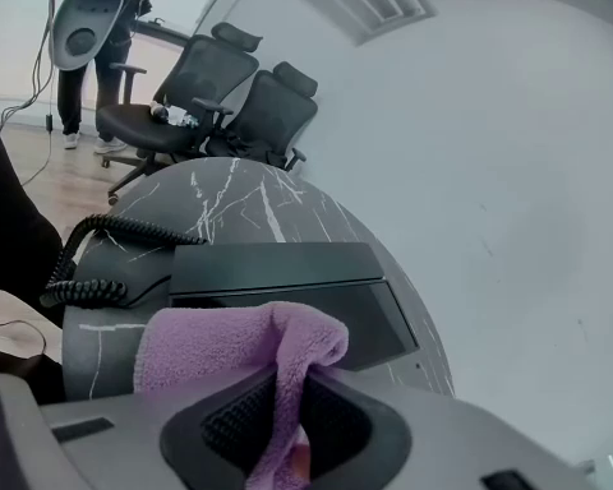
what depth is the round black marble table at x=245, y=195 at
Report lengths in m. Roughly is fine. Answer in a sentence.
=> The round black marble table at x=245, y=195 appears at a camera distance of 0.31 metres.
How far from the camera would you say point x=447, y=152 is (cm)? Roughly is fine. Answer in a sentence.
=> Point x=447, y=152 appears at a camera distance of 66 centimetres.
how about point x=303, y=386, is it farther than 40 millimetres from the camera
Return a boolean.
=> True
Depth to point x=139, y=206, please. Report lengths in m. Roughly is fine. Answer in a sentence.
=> Point x=139, y=206 appears at a camera distance of 0.16 metres.
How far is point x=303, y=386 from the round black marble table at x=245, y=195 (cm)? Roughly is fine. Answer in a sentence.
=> The Euclidean distance from point x=303, y=386 to the round black marble table at x=245, y=195 measures 29 centimetres.
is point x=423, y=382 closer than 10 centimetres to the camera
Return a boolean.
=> False
